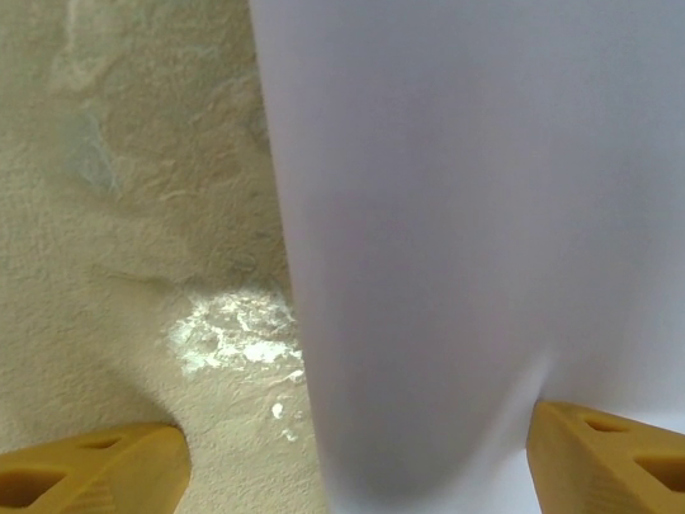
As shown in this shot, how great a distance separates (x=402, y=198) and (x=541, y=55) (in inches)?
0.97

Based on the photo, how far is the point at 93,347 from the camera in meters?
0.079

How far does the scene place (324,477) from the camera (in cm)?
9.7

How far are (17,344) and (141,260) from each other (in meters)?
0.027

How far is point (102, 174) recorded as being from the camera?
65 mm

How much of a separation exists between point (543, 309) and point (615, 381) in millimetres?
23

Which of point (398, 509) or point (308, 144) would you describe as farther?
point (398, 509)

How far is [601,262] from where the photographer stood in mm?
75

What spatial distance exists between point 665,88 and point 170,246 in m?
0.070

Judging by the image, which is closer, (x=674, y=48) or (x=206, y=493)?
(x=674, y=48)

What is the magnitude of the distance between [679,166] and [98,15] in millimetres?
78

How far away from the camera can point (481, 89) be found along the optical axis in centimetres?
6.1

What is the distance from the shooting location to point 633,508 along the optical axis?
0.204 ft

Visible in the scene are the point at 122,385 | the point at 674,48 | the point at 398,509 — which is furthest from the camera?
the point at 398,509

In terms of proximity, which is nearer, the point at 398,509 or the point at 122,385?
the point at 122,385

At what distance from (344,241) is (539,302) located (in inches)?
1.30

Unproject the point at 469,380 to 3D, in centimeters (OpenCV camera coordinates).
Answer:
(2.2, 2.1, 8.5)

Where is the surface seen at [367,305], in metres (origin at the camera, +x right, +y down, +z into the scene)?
(0.004, 0.007, 0.077)

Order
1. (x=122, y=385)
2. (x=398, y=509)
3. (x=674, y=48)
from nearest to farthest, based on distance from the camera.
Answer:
(x=674, y=48) < (x=122, y=385) < (x=398, y=509)

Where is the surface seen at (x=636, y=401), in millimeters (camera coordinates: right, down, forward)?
(54, 27, 91)

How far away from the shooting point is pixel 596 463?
0.070m

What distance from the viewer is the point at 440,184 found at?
2.66 inches

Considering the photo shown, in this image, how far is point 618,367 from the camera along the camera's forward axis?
86 mm
